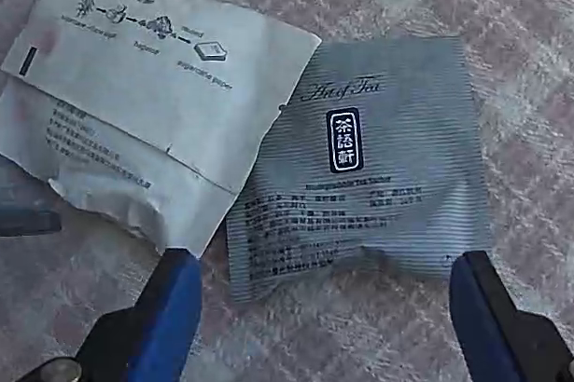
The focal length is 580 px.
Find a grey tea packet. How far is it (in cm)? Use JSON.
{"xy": [371, 157], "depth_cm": 15.8}
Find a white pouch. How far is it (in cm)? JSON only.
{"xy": [143, 99], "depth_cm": 15.4}
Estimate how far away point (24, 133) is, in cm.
16.4
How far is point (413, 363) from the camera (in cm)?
14.7
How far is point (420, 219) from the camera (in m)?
0.153
